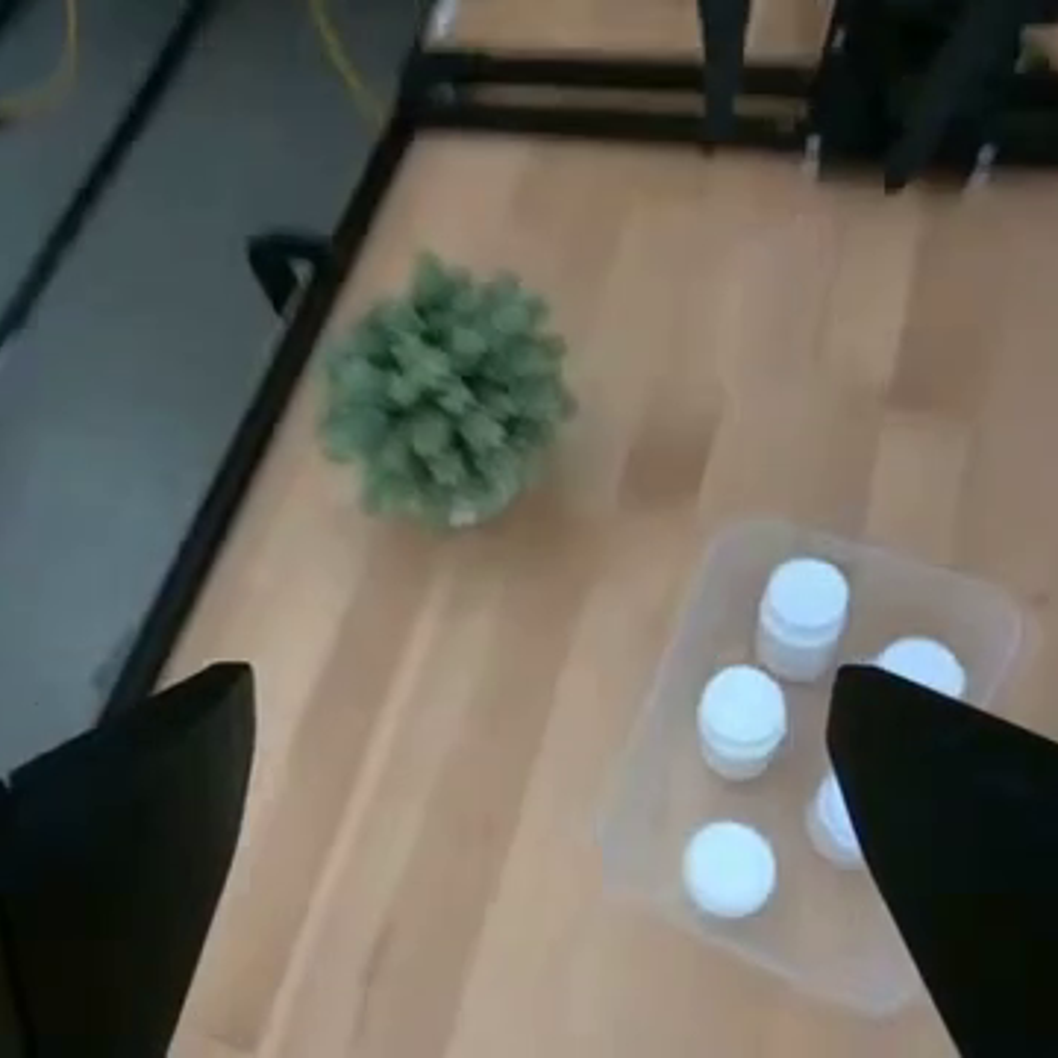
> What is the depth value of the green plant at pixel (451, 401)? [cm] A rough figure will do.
49 centimetres or so.
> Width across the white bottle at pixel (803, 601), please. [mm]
That'd be about 39 millimetres.
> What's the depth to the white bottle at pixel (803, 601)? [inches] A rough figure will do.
It's about 18 inches away.
